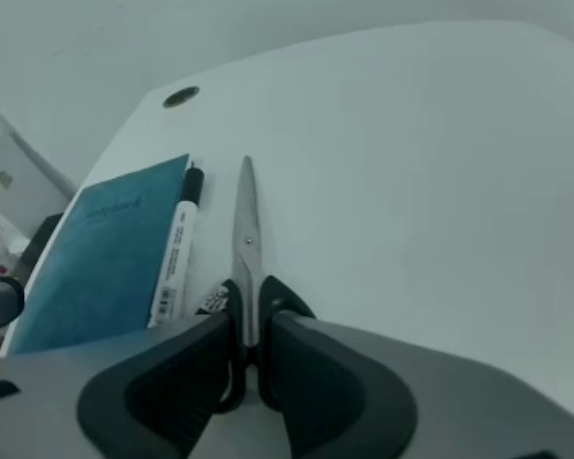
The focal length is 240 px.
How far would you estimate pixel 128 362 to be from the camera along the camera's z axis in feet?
0.187

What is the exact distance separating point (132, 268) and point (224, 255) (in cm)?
6.3

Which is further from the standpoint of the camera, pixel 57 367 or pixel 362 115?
pixel 362 115

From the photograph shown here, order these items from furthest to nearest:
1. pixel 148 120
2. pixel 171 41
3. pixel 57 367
pixel 171 41, pixel 148 120, pixel 57 367

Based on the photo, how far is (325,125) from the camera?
21.5 cm

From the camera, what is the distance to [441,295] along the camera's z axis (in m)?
0.118

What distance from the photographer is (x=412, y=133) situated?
187 millimetres

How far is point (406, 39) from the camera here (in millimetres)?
318

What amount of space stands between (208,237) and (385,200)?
0.121 meters

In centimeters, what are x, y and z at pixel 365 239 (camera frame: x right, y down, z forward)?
(4.6, 0.6, 14.5)

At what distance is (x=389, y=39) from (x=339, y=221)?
379 mm

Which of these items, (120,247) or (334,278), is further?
(120,247)

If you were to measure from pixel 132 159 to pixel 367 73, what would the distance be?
314mm

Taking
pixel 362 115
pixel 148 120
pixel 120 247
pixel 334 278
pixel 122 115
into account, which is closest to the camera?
pixel 334 278

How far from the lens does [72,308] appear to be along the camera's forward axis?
0.129 meters

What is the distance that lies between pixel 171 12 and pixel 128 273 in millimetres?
663

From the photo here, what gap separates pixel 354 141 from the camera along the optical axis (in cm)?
19.5

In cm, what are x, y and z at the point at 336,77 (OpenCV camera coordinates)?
(6.7, -18.8, 27.3)

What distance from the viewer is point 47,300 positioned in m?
0.137

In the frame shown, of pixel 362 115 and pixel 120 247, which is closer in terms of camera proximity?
pixel 120 247

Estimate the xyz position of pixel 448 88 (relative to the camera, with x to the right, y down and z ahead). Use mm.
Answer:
(178, -143, 218)

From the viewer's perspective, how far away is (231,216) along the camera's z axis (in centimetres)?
17.3

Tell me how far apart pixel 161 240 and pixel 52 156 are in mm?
1068
